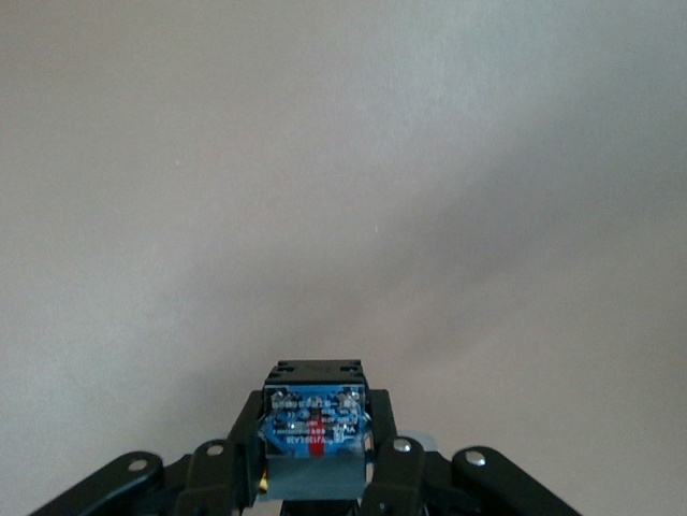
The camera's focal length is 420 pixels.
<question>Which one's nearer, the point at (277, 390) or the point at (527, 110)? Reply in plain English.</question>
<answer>Pretty sure it's the point at (277, 390).</answer>
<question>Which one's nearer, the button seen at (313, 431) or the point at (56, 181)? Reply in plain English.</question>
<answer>Pretty sure it's the button seen at (313, 431).</answer>
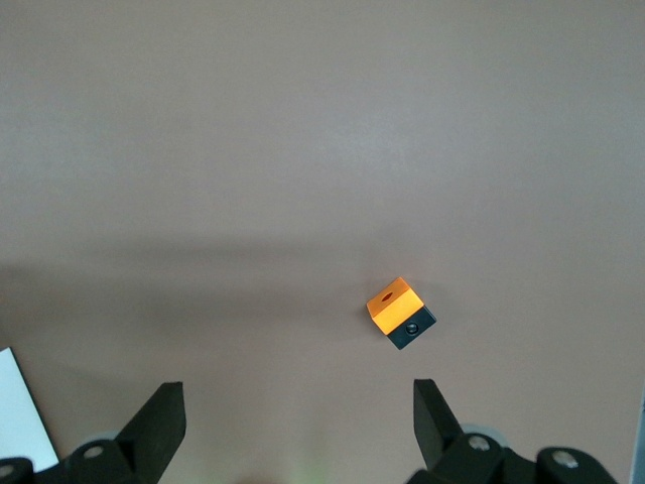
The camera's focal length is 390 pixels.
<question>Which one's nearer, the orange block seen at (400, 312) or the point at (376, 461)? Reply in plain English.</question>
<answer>Pretty sure it's the orange block seen at (400, 312).</answer>
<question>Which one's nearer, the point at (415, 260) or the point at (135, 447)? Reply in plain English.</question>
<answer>Pretty sure it's the point at (135, 447).</answer>
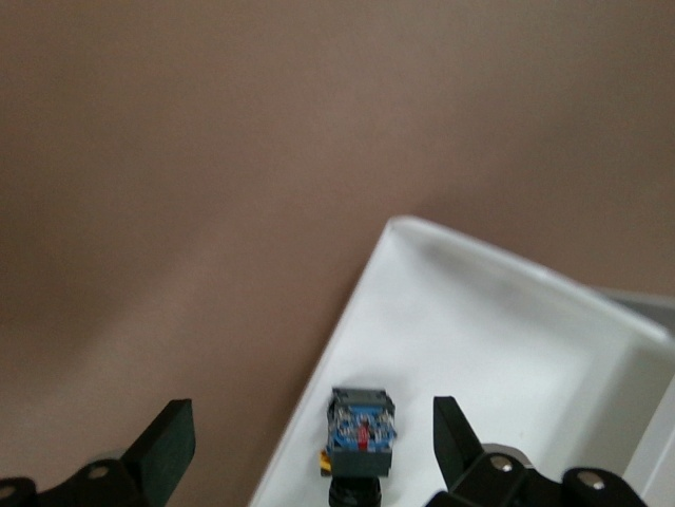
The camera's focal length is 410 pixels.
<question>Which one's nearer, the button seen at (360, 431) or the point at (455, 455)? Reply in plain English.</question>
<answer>Pretty sure it's the point at (455, 455).</answer>
